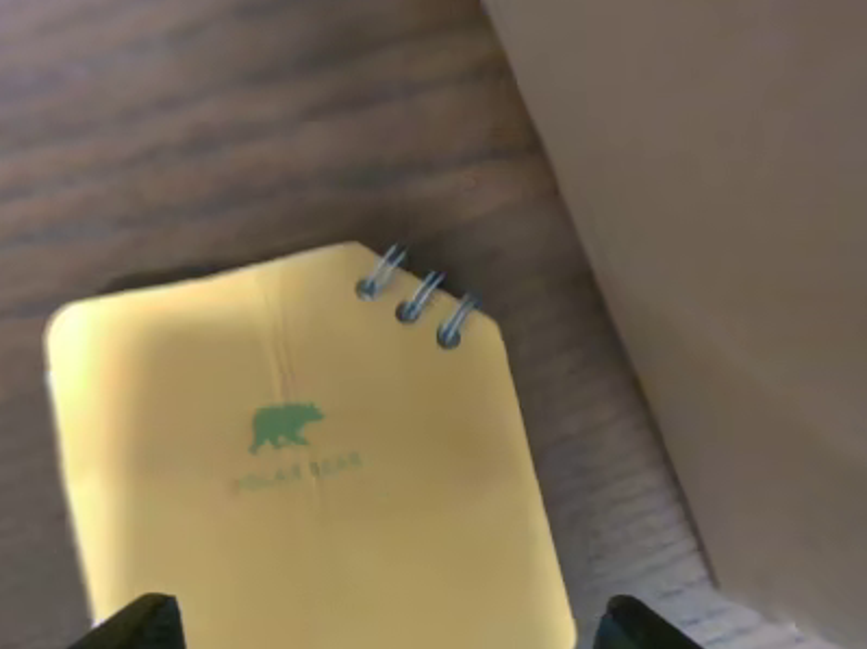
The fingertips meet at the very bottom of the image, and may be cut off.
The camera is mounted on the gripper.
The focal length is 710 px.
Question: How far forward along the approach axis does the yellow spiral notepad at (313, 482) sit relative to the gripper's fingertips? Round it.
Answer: 3 centimeters in the pointing direction.

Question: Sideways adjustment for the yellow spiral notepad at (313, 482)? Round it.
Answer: Just about 1 centimeter left.

